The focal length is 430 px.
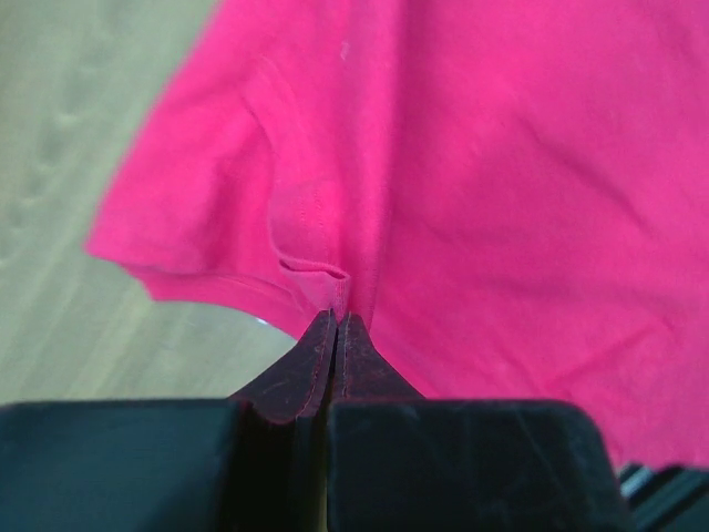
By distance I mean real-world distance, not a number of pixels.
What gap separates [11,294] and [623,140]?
387 millimetres

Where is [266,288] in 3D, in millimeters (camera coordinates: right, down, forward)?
(-52, 9, 248)

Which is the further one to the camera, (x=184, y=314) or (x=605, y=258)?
(x=184, y=314)

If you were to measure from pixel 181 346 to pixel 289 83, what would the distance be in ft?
0.571

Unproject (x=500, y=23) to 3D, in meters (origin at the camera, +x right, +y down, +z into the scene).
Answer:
(0.070, -0.122, 0.210)

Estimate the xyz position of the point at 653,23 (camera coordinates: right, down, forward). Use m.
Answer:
(0.137, -0.115, 0.199)

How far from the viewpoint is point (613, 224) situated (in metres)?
0.217

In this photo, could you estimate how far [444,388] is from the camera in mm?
246

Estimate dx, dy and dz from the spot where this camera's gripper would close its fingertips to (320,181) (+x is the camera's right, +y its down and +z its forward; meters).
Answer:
(-0.013, -0.063, 0.074)

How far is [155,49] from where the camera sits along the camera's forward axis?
0.805 feet

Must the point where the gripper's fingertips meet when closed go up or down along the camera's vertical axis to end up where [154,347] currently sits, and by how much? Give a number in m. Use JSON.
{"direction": "down", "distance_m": 0.033}

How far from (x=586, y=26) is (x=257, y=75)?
0.165 metres

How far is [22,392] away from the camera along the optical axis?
1.015 ft

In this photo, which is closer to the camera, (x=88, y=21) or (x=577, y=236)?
(x=577, y=236)

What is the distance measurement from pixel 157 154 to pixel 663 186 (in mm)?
264

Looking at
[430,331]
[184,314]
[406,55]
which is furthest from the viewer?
[184,314]

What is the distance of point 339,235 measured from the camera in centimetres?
21.2

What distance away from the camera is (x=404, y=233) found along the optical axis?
23.6 cm

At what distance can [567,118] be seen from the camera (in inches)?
8.34

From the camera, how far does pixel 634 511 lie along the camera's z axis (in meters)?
0.246

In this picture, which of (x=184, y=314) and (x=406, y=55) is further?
(x=184, y=314)

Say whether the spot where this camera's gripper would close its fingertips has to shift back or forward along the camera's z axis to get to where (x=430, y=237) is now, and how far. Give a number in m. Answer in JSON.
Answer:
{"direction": "forward", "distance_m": 0.085}

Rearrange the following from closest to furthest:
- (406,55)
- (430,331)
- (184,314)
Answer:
(406,55) → (430,331) → (184,314)

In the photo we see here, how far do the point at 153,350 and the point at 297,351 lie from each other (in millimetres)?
217

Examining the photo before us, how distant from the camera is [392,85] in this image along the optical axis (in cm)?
21.3

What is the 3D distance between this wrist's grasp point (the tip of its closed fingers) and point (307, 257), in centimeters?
7.9

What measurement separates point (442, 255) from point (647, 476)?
6.67 inches
